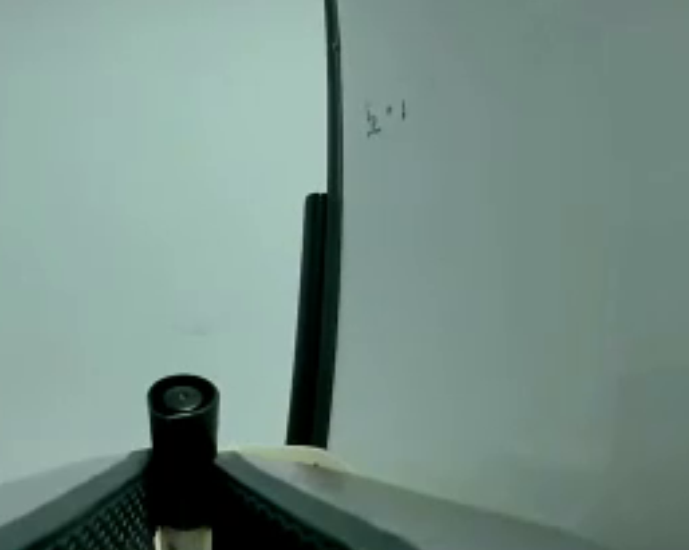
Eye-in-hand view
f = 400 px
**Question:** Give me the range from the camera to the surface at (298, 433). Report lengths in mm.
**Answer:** 260 millimetres

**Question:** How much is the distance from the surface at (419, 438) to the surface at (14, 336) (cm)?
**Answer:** 138.0 centimetres

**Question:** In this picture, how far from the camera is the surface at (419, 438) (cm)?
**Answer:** 17.7 centimetres

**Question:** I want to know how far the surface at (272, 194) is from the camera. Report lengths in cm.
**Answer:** 142.9 centimetres

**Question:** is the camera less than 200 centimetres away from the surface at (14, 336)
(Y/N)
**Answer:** Y

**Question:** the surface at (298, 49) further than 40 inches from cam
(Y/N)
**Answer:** Y

